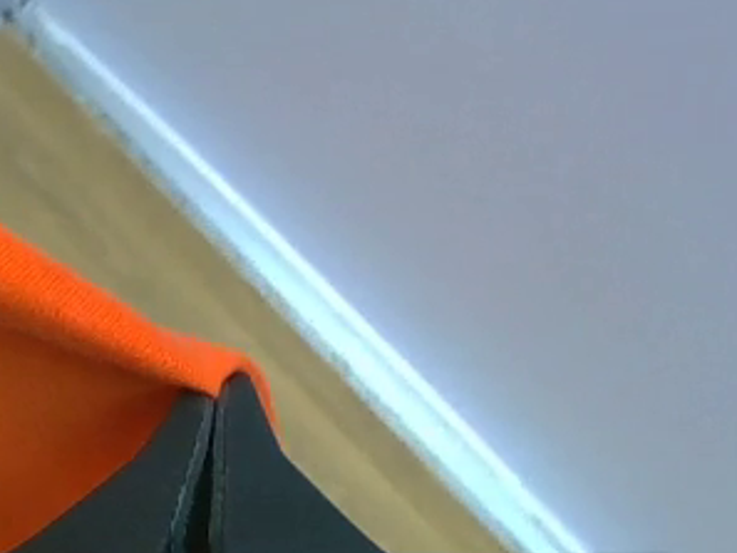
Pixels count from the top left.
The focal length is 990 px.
Input: Let me know whether the surface at [31, 68] is farther from the camera than 500 mm.
A: No
B: Yes
Output: B: Yes
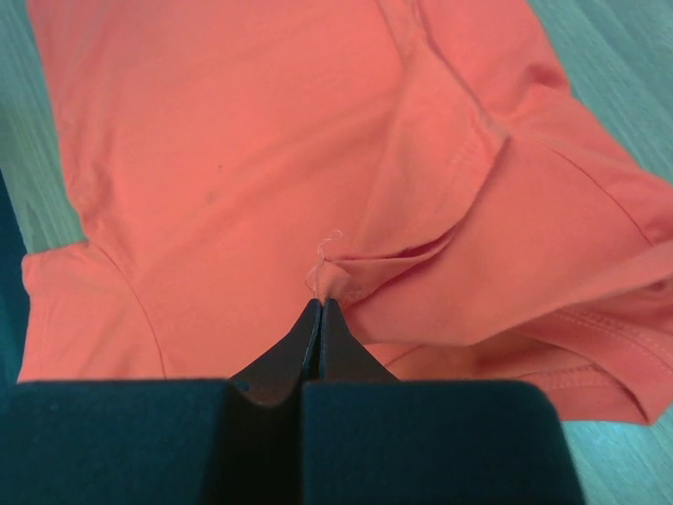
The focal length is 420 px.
Input: Let me know whether the surface at [365, 239] is farther from the camera than 100 mm.
A: Yes
B: No
Output: A: Yes
